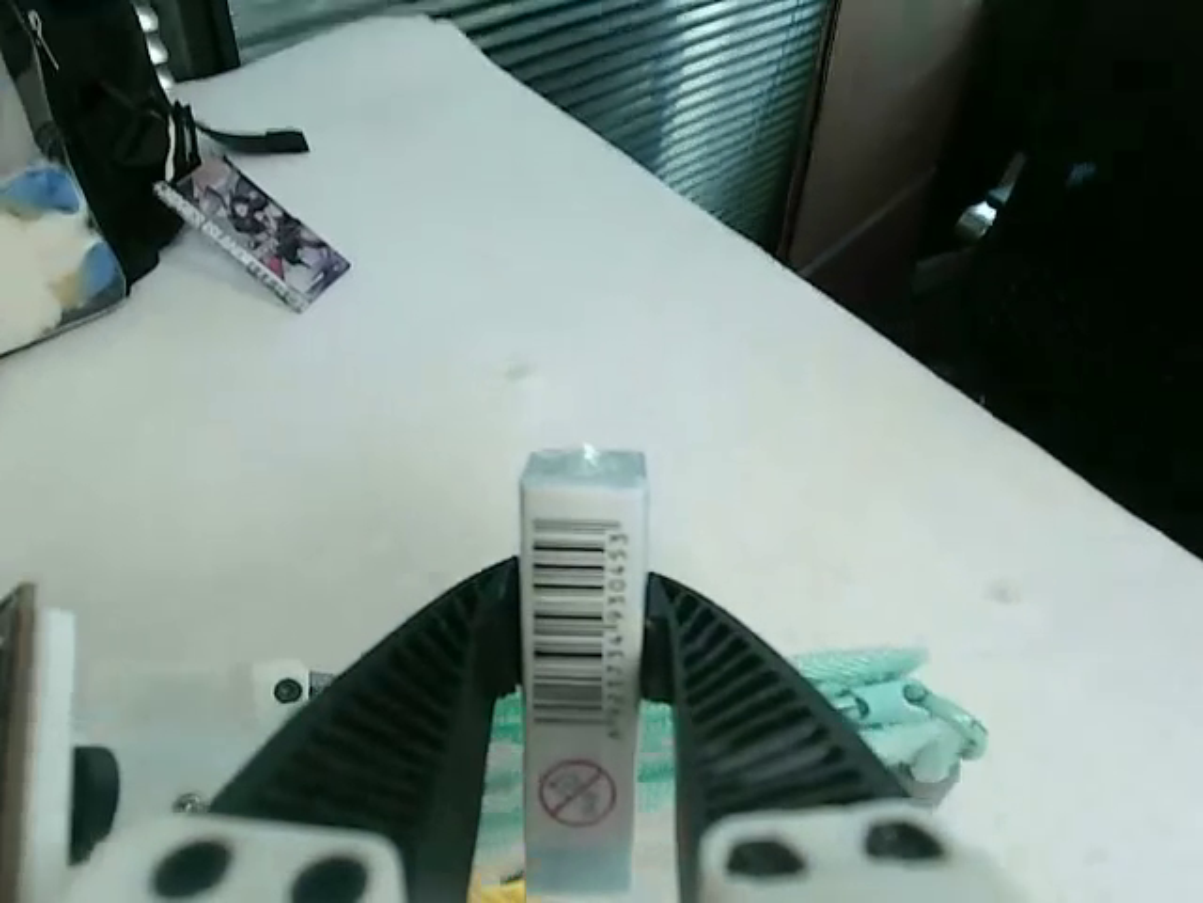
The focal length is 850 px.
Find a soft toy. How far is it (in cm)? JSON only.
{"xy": [47, 264], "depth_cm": 40.8}
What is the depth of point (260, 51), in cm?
62.0
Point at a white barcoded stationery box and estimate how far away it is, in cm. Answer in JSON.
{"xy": [585, 623], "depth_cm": 12.5}
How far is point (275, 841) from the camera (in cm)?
7.5
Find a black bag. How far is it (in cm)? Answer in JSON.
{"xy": [113, 132], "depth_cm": 42.1}
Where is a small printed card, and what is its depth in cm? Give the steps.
Pixel: (254, 230)
Endpoints: (189, 175), (325, 290)
Apparent size = √((325 - 189)² + (290 - 175)²) = 178 px
True size ≈ 9.4 cm
Distance = focal length × true size / apparent size = 850 × 9.4 / 178 = 44.9 cm
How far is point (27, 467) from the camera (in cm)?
39.3
